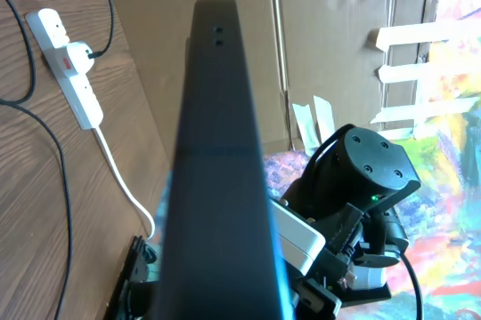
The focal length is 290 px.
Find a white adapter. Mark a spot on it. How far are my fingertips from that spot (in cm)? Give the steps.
Where the fingertips would meet: pixel (217, 262), depth ~ 9.5 cm
White adapter: pixel (65, 54), depth ~ 46.2 cm
Forward = object depth - fingertip depth = 46.2 - 9.5 = 36.7 cm
Right of the fingertips ~ -24.8 cm
Down from the fingertips ~ -20.4 cm
Straight-line distance = sqrt(forward**2 + right**2 + down**2) = sqrt(36.7**2 + (-24.8)**2 + (-20.4)**2) = 48.8 cm
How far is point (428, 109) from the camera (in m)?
0.924
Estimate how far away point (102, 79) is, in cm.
66.0
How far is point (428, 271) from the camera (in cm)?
131.4
